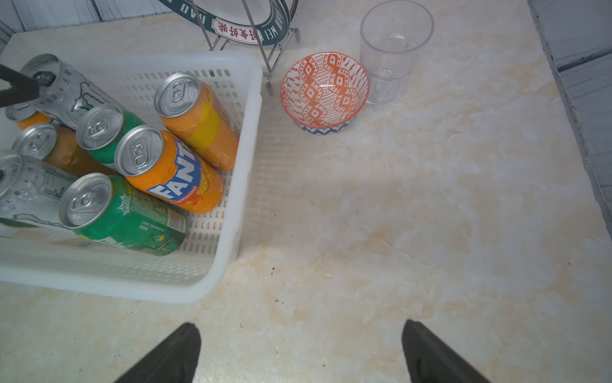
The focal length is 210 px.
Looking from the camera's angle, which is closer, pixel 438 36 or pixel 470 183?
pixel 470 183

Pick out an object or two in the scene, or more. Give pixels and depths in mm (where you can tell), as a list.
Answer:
- basket (245, 165): 205 mm
- clear glass cup (394, 49)
- red-patterned bowl (325, 89): 327 mm

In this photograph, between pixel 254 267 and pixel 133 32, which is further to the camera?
pixel 133 32

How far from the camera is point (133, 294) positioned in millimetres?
185

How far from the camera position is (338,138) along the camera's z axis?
31.7cm

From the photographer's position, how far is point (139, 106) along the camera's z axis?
0.33 meters

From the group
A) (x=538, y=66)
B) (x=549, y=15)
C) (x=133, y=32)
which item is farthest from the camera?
(x=133, y=32)

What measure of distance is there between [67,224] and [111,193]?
4.7 cm

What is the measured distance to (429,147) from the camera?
0.29 metres

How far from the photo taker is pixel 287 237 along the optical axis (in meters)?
0.29

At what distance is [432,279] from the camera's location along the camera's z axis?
248 millimetres

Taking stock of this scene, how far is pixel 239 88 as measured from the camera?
0.915 feet

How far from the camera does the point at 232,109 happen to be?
0.31 meters

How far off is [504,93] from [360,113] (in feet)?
0.65

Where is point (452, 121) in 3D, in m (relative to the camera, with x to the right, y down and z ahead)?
(0.210, -0.103, 0.299)

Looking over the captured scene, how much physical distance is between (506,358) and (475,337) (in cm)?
3.1

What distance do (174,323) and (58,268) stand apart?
13.1 cm

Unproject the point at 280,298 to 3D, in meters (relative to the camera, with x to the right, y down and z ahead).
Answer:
(-0.027, 0.112, 0.265)
